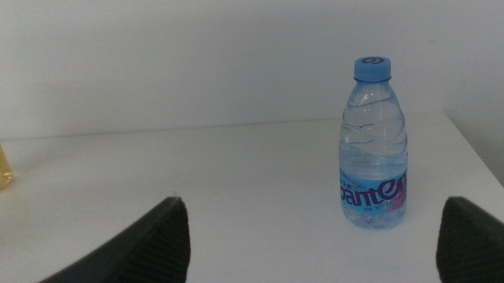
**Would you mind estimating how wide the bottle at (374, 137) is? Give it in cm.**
about 6.2 cm

